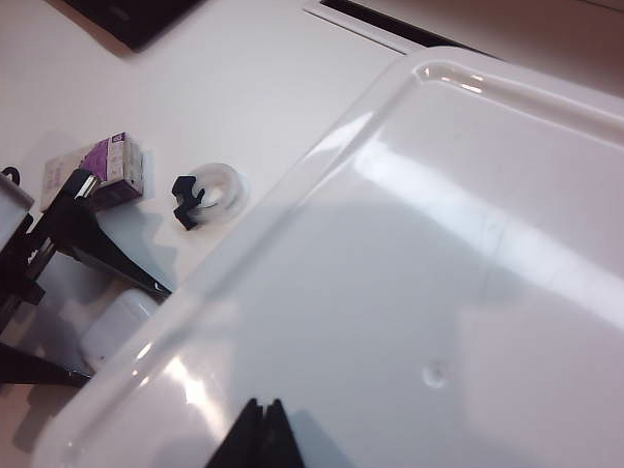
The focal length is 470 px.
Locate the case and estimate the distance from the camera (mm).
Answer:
(114, 330), 306 mm

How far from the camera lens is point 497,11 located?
0.367 meters

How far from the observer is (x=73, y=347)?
13.05 inches

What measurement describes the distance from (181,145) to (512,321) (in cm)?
29.3

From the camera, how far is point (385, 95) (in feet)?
1.178

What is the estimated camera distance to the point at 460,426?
0.233 m

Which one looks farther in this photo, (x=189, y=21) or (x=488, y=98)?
(x=189, y=21)

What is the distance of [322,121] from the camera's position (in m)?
0.367

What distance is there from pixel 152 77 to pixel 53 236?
0.237 meters

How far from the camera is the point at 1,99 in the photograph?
542mm

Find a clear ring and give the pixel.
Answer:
(206, 194)

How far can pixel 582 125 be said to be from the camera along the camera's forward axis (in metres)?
0.294

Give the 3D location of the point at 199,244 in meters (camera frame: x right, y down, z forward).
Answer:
(-0.082, 0.008, 0.342)

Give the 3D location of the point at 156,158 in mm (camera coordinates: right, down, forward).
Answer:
(-134, -65, 406)

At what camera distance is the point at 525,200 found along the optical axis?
0.924 ft

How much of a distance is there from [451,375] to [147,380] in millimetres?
185

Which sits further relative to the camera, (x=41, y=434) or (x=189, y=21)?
(x=189, y=21)

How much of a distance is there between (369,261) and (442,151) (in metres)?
0.092

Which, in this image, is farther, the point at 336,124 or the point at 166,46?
the point at 166,46
